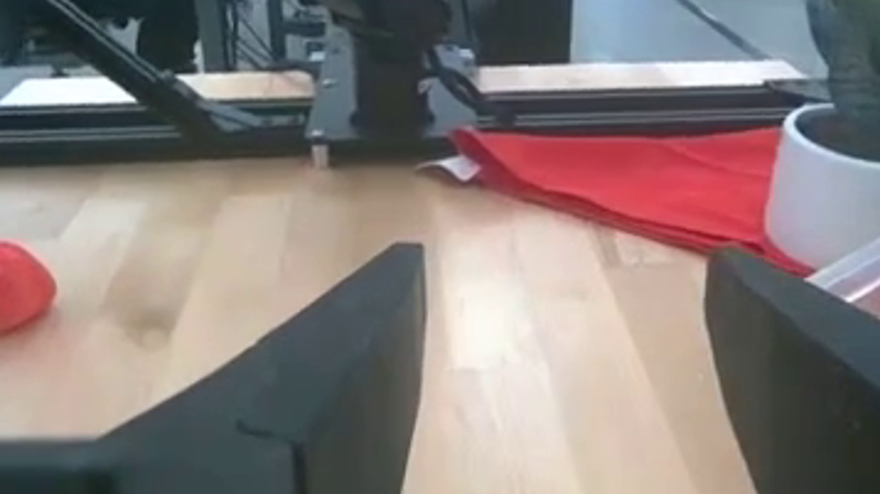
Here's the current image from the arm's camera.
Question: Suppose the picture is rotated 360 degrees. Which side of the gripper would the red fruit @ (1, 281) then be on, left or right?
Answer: left

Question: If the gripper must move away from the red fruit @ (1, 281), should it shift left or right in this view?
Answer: right

